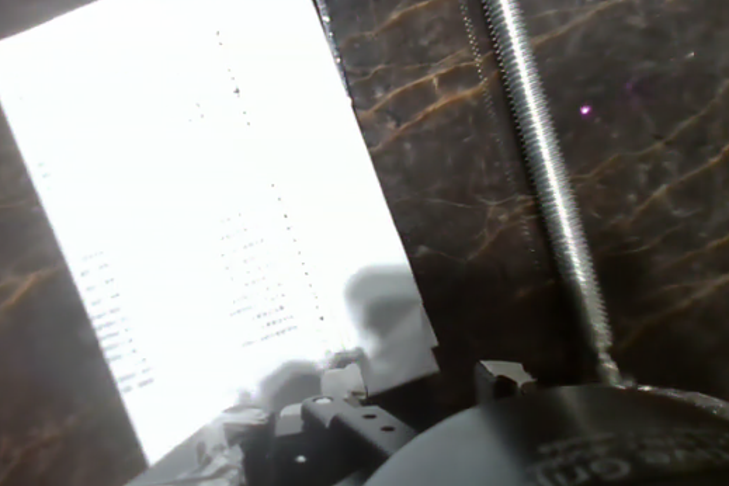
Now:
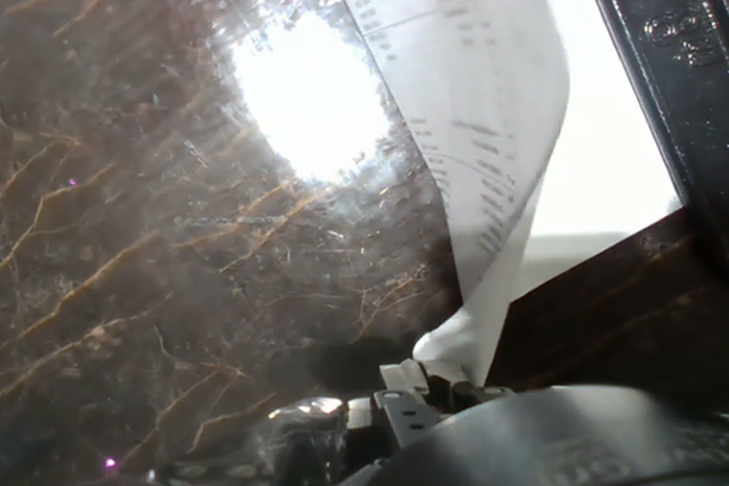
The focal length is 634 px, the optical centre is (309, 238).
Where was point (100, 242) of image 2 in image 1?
out of view
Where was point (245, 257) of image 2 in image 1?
out of view
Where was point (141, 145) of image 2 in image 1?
out of view
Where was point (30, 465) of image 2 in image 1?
out of view
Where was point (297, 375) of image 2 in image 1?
out of view
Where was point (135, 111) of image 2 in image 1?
out of view
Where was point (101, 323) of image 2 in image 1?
out of view
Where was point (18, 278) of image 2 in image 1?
out of view
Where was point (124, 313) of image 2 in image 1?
out of view
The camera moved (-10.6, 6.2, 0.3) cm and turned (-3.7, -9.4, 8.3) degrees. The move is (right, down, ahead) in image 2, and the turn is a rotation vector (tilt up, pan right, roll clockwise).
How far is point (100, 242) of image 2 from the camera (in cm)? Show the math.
Match in image 1: out of view, so can't triangulate
Depth by eye ≈ 33.5 cm
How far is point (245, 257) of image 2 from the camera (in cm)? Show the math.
Match in image 1: out of view, so can't triangulate
Depth by eye ≈ 32.8 cm
